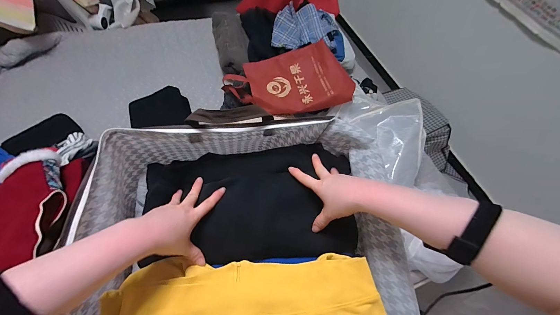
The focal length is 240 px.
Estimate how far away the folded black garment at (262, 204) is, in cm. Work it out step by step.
Edges: (146, 188), (350, 173)
True size ≈ 38.1 cm
Size in pixels = sqrt((350 - 146)^2 + (188 - 173)^2) = 205 px
Depth = focal length * true size / size in pixels = 240 * 38.1 / 205 = 44.6 cm
